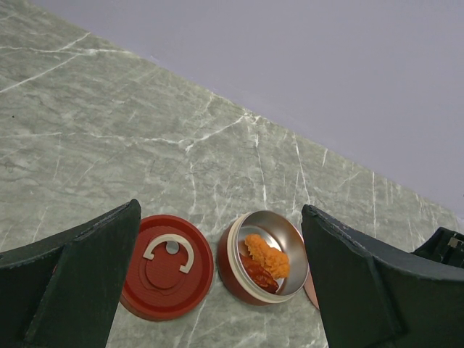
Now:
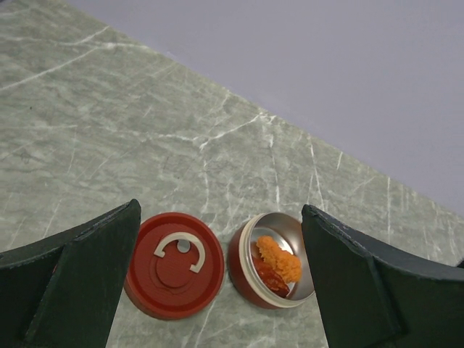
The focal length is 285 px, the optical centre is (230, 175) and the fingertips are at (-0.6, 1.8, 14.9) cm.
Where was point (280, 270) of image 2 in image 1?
[268, 266]
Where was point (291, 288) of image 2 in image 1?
[280, 284]
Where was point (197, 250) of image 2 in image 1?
[186, 251]
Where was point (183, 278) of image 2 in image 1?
[173, 279]
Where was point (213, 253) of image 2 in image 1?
[202, 253]
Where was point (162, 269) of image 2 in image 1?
[152, 271]
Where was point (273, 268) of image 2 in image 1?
[262, 265]
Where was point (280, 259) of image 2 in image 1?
[268, 256]
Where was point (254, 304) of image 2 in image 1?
[244, 301]
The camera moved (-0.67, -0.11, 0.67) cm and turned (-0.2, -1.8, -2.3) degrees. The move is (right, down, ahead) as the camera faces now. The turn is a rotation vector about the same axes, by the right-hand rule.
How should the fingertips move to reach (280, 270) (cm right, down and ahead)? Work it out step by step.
Same point in image 1: (268, 266)
Lens distortion: small
Corrected for the turn = (268, 266) rotated by (0.2, 1.8, 2.3) degrees = (273, 267)
Disparity in x = 273 − 280 = -7 px, too small to triangulate
Depth by eye ≈ 35.1 cm
Right of the camera = (x − centre x) × depth / focal length = (280 − 230) × 35.1 / 285 = 6.2 cm
Down from the camera = (y − centre y) × depth / focal length = (270 − 175) × 35.1 / 285 = 11.7 cm
From the fingertips = (right, down, depth) − fingertips = (6.2, 11.7, 35.1) − (-0.6, 1.8, 14.9) = (6.8, 9.9, 20.2) cm
Between the fingers? no
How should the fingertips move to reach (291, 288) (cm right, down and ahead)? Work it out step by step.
Same point in image 1: (280, 284)
Lens distortion: small
Corrected for the turn = (280, 284) rotated by (0.2, 1.8, 2.3) degrees = (285, 286)
Disparity in x = 285 − 291 = -6 px, too small to triangulate
Depth by eye ≈ 35.7 cm
Right of the camera ≈ 7.7 cm
Down from the camera ≈ 14.3 cm
From the fingertips = (right, down, depth) − fingertips = (7.7, 14.3, 35.7) − (-0.6, 1.8, 14.9) = (8.3, 12.5, 20.8) cm
Between the fingers? no
